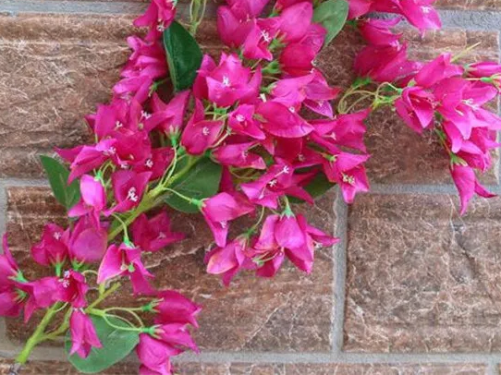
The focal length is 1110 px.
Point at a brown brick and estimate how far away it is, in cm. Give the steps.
Position in the image: (241, 301)
Endpoints: (8, 221), (330, 318)
Size in the image = √((330 − 8)² + (318 − 221)²) = 336 px
Actual size ≈ 41.1 cm
Depth = focal length × actual size ÷ size in the image = 1110 × 41.1 ÷ 336 = 135.8 cm
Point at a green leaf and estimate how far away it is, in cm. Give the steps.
Position in the image: (181, 55)
Endpoints: (175, 20), (187, 89)
Size in the image = √((187 − 175)² + (89 − 20)²) = 70 px
Actual size ≈ 8.0 cm
Depth = focal length × actual size ÷ size in the image = 1110 × 8.0 ÷ 70 = 126.9 cm
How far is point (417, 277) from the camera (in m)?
1.364
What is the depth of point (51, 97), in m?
1.340
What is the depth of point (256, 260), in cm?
125.7
